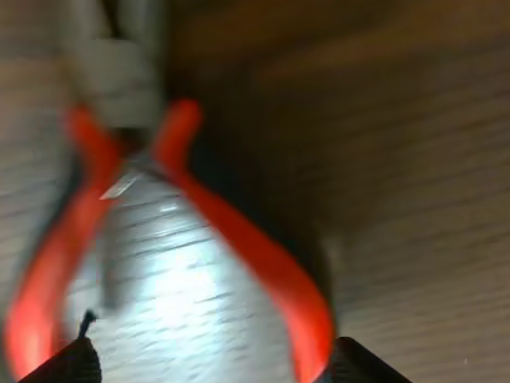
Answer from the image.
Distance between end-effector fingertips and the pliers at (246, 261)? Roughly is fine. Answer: About 0.03 meters
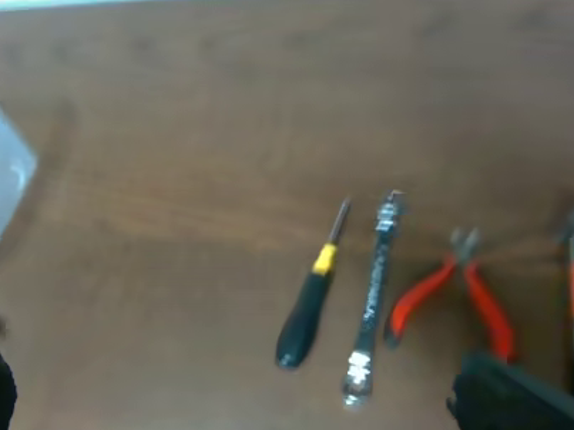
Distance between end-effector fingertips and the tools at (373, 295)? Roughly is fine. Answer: About 0.28 meters
